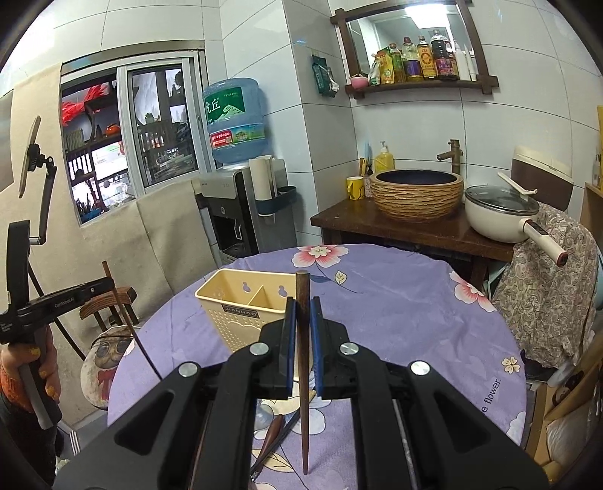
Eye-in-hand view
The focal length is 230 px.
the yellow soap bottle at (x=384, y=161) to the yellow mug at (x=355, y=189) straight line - 206mm
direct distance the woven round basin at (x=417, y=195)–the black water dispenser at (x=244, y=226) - 688mm
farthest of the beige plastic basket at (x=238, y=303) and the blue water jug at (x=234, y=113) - the blue water jug
